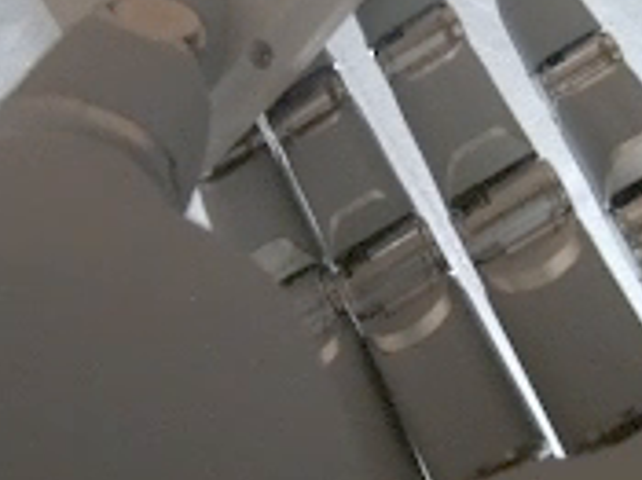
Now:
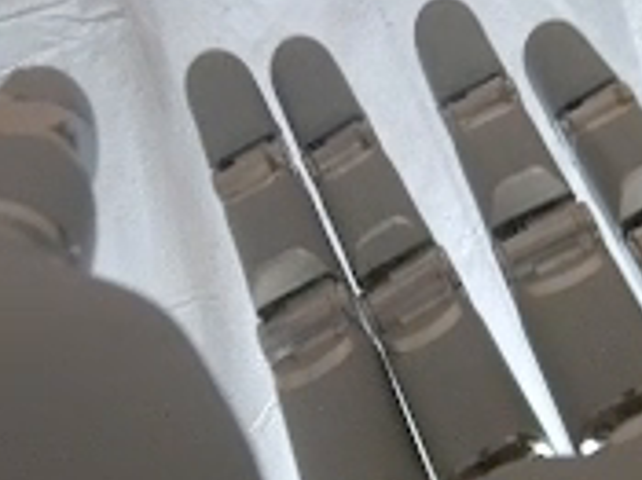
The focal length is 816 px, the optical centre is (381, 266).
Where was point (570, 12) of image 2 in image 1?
hidden
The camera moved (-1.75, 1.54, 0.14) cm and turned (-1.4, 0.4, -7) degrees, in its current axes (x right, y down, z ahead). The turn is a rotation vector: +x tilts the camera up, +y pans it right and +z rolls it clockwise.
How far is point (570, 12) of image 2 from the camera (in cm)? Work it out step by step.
Same point in image 1: hidden, so can't triangulate
Depth ≈ 75.6 cm
